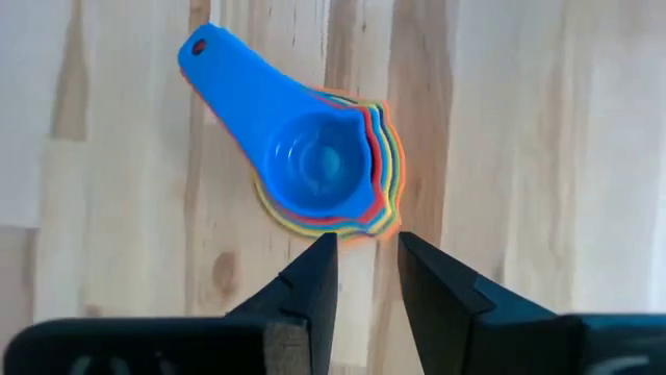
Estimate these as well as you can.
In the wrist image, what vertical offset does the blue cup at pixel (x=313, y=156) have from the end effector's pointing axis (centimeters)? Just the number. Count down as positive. -0.8
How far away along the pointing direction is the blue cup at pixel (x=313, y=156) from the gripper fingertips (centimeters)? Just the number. 8.1
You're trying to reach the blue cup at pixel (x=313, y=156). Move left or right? left
